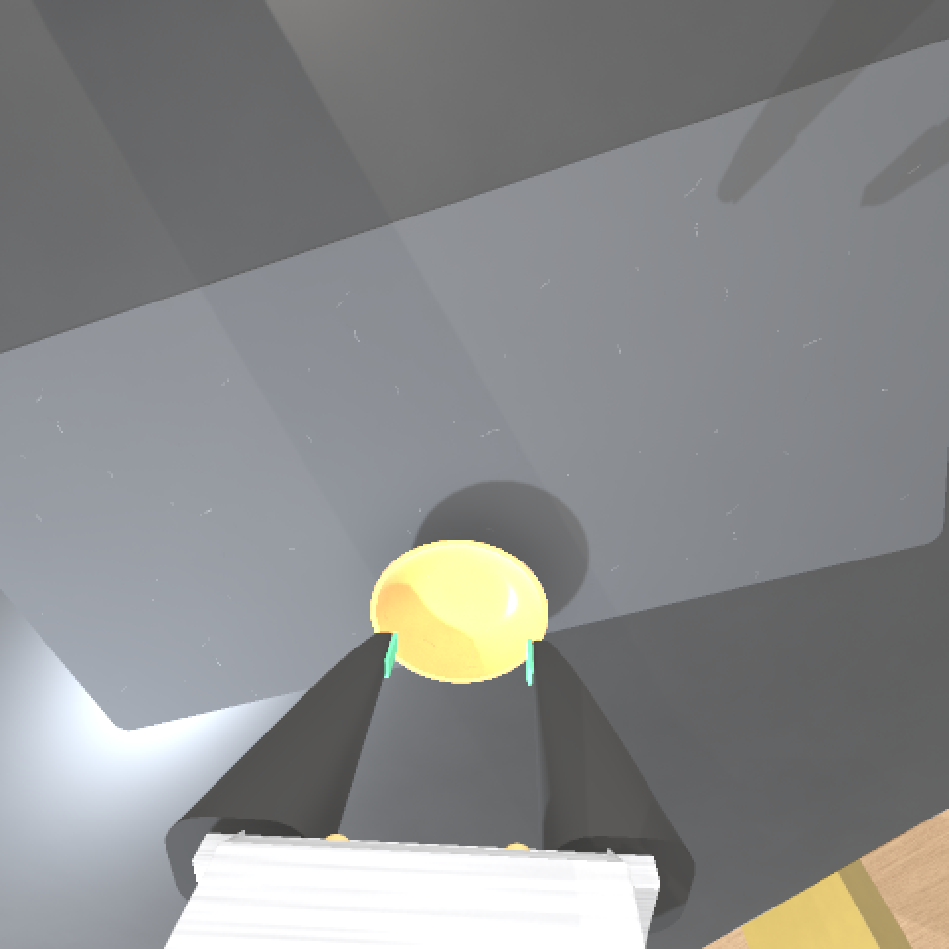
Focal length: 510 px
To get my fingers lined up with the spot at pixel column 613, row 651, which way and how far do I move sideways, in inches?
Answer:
Estimate: 3 in right.
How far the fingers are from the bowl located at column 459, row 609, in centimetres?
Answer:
About 14 cm straight-line.
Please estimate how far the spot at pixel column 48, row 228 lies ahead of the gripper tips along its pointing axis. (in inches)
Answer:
4 in more.
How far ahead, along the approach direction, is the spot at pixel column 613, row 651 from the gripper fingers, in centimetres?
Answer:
Roughly 13 cm.
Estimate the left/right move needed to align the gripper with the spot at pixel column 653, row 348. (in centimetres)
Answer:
It's 9 cm right.
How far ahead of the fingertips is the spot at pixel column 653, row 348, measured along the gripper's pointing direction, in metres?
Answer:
Still 0.12 m.
